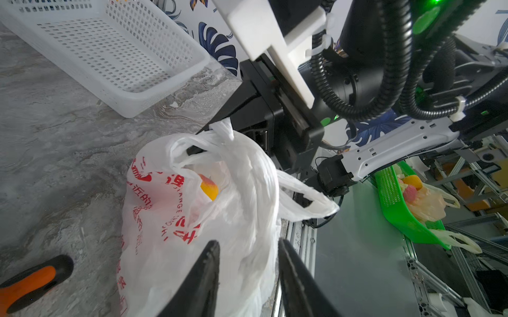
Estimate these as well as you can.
**Question:** To center the gripper's aim on the handle at (x=51, y=272), which vertical direction in the camera picture?
A) down
B) up
**Answer:** A)

**Question:** What lateral correction lines the TCP up with the handle at (x=51, y=272)?
A) right: 22.4 centimetres
B) left: 22.4 centimetres
**Answer:** B)

**Question:** What is the forward (approach-axis) distance from the jaw tips to the handle at (x=51, y=272)?
A) 2.8 centimetres
B) 0.7 centimetres
C) 5.8 centimetres
D) 1.4 centimetres
**Answer:** C)

